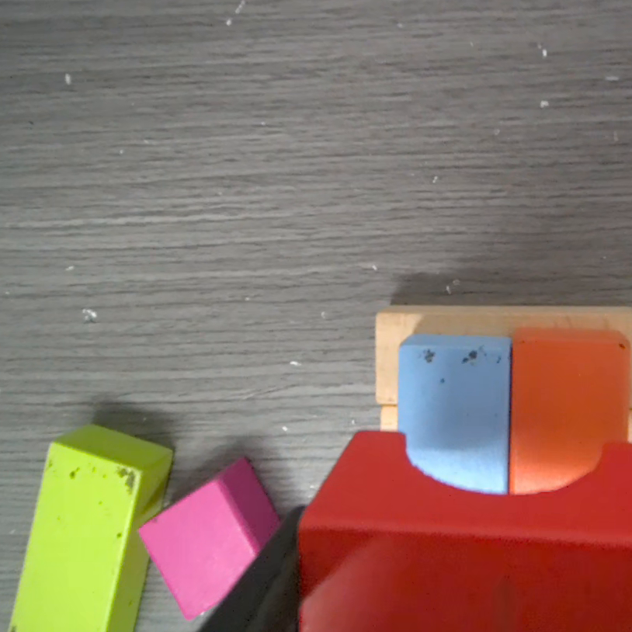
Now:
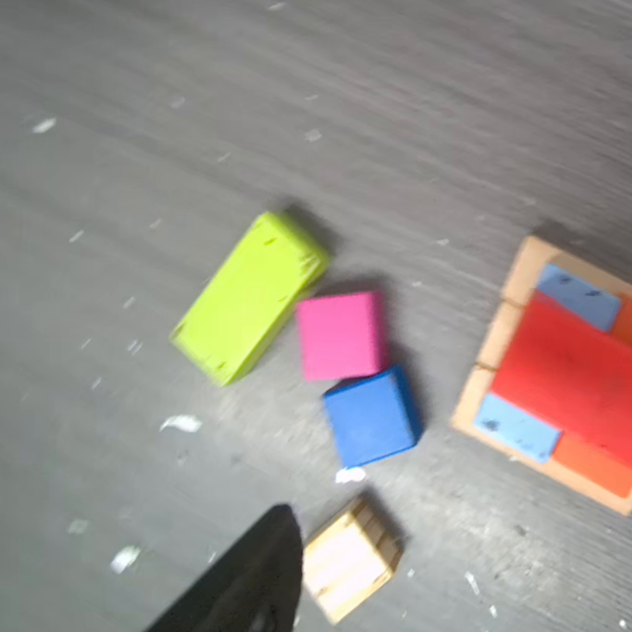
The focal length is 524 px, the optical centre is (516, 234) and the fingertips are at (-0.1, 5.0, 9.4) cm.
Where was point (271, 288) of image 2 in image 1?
[100, 529]
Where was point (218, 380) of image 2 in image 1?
out of view
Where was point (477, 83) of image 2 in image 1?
[252, 155]
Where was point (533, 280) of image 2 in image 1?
[396, 372]
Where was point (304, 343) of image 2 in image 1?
[166, 576]
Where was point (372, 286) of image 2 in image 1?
[232, 457]
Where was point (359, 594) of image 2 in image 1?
out of view
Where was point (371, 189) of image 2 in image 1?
[185, 341]
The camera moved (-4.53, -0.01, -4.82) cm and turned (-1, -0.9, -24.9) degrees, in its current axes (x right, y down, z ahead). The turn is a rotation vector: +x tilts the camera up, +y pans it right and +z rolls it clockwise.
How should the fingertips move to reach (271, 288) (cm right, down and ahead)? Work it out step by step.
In image 1: (100, 529)
Lens distortion: small
With the camera's turn undone = (100, 529) rotated by (1, 0.9, 24.9) degrees = (34, 318)
Parallax in x = 34 - 271 = -237 px
Pixels from centre = 34 - 516 = -482 px
Depth = (focal length * move right - pixels from centre * move ahead) / parallax = (524 * (-4.53) - (-482) * (-4.82)) / (-237) = (-2373.72 - 2323.24) / (-237) = -4696.96 / (-237) = 19.8 cm
Right of the camera ~ -9.2 cm
Down from the camera ~ 1.9 cm
Offset = (right, down, depth) - fingertips = (-9.2, 1.9, 19.8) - (-0.1, 5.0, 9.4) = (-9.1, -3.1, 10.4) cm
Would closing now pinch that exact spot? no
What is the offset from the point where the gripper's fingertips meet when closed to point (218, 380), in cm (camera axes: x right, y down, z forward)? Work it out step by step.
In image 1: out of view, so can't triangulate
Depth by eye ~ 20.5 cm
Right of the camera ~ -11.6 cm
Down from the camera ~ 5.4 cm
Offset = (right, down, depth) - fingertips = (-11.6, 5.4, 20.5) - (-0.1, 5.0, 9.4) = (-11.5, 0.4, 11.1) cm
Would closing now pinch that exact spot? no
